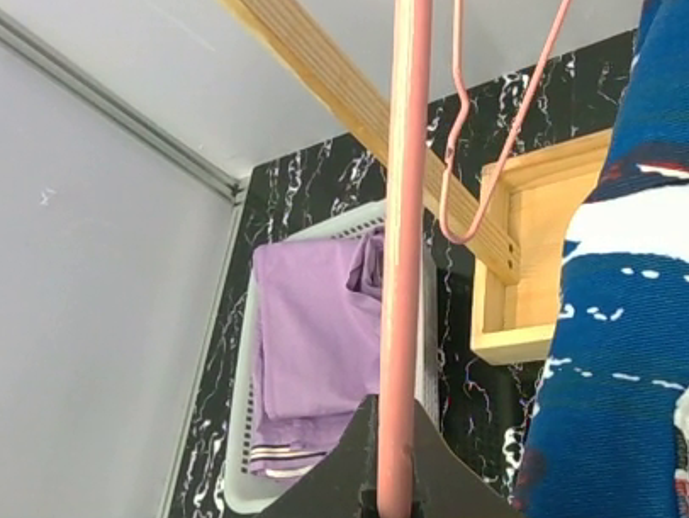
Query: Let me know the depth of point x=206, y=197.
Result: Close to 1.235 m.
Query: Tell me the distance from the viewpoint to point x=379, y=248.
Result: It's about 0.751 m away.
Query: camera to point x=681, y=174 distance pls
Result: Roughly 0.203 m.
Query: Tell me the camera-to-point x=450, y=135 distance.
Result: Depth: 0.892 m.
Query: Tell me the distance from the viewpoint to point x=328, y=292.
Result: About 0.807 m from the camera.
